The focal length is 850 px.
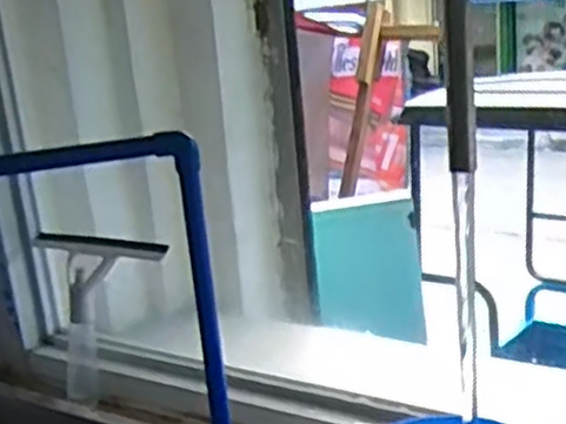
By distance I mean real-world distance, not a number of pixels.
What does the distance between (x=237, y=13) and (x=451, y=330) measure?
119.1cm

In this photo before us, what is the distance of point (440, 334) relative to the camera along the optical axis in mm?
2173

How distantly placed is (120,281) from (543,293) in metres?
1.795

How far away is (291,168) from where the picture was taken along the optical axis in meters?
1.433

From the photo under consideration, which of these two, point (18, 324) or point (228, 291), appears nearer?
point (18, 324)

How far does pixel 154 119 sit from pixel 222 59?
139 millimetres

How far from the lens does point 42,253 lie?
1205mm

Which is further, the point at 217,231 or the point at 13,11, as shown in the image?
the point at 217,231

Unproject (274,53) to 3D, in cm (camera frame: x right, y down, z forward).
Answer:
(-1.2, -25.4, 137.9)

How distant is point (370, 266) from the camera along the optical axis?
1566mm

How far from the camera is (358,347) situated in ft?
4.067

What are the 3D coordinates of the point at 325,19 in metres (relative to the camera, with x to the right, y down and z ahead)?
(0.132, -0.591, 2.632)

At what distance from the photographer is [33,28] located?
1181 millimetres

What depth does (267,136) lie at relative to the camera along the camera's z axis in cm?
141.7

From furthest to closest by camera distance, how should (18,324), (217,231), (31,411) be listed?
(217,231), (18,324), (31,411)

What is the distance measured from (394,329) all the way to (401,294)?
0.240ft

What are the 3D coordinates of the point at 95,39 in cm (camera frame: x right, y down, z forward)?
(-26.4, -24.6, 125.3)

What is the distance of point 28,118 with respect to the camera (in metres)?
1.206

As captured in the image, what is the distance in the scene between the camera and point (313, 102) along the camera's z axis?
8.625 ft

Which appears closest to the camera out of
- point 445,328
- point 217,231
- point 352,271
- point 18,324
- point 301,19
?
point 18,324

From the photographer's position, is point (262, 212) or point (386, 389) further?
point (262, 212)

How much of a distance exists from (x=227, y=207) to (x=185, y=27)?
28.4cm

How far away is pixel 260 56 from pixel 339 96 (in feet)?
4.289
